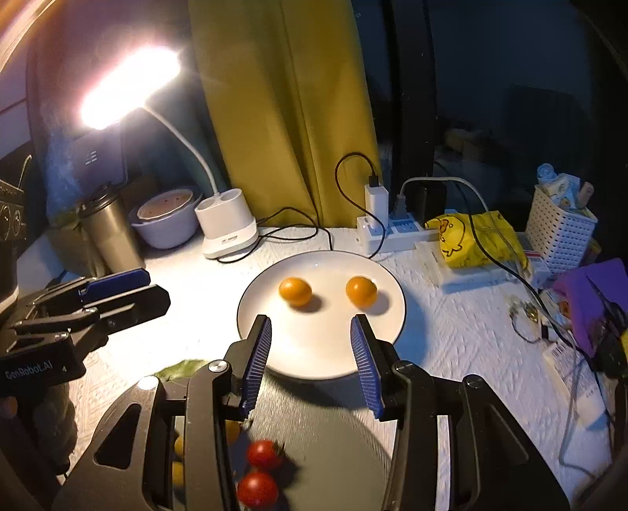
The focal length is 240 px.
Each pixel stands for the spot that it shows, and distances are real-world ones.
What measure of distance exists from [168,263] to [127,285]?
264mm

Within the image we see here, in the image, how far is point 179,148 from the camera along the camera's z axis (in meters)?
0.340

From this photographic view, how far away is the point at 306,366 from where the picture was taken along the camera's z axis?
21.1cm

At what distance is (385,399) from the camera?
68mm

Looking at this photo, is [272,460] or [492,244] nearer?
[272,460]

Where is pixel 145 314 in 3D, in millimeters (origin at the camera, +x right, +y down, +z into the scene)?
(-90, 31, 107)

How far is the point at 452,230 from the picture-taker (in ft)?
0.884

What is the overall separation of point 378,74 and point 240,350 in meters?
0.412

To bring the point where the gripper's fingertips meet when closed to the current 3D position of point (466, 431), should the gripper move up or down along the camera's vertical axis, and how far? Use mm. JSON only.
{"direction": "down", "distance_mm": 17}

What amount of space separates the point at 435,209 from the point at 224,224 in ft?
1.118

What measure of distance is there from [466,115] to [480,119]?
33 millimetres

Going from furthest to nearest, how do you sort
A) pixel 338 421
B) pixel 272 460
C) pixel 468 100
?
pixel 468 100 > pixel 338 421 > pixel 272 460

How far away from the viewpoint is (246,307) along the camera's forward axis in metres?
0.259

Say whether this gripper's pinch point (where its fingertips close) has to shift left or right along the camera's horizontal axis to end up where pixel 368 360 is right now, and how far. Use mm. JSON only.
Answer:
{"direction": "right", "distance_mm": 21}

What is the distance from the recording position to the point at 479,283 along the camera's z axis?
260 mm

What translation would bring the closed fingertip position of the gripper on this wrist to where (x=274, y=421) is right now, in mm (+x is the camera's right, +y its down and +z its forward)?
(-33, 105, 42)

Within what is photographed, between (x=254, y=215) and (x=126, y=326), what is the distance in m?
0.368

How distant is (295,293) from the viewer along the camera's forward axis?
26.2cm

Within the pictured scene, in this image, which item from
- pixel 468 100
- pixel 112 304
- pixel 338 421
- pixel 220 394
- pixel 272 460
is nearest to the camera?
pixel 220 394

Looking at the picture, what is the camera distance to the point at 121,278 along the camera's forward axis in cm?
14.0

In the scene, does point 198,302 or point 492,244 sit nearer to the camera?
point 492,244

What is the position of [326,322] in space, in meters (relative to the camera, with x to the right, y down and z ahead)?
(0.016, 0.071, 0.254)

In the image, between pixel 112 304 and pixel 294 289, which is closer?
pixel 112 304

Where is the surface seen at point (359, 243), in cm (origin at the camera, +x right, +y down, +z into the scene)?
(7.5, -2.0, 37.4)

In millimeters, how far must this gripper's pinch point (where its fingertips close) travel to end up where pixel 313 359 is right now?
109

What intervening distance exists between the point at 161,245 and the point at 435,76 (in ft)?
1.842

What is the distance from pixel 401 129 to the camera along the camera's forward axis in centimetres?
33.7
